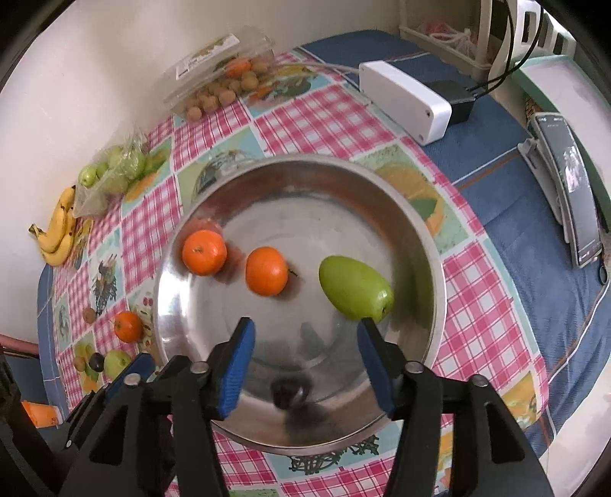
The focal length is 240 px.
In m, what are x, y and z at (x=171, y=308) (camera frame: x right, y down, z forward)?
(-0.121, 0.042, 0.187)

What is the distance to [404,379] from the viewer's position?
0.225ft

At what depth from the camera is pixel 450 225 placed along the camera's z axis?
16.4 centimetres

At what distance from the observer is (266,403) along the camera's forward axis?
0.16 m

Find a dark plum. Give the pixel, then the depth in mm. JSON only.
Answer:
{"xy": [287, 390], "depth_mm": 146}

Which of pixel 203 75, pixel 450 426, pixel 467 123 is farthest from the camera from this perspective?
pixel 203 75

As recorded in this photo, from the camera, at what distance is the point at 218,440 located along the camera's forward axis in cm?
16.2

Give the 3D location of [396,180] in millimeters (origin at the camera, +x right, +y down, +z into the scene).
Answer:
(81, -72, 187)

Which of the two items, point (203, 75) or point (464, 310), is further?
point (203, 75)

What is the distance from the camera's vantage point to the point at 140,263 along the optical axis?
242 mm

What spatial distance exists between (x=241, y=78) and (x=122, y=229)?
0.932 ft

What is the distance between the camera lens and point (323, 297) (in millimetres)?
178

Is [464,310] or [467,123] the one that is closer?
[464,310]

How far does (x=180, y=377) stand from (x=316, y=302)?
4.86 inches

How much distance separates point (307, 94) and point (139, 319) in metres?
0.34

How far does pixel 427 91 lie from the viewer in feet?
0.50

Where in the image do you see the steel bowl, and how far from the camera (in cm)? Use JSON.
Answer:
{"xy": [427, 244], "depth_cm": 13.5}

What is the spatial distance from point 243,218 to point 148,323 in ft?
0.53

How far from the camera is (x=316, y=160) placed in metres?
0.17
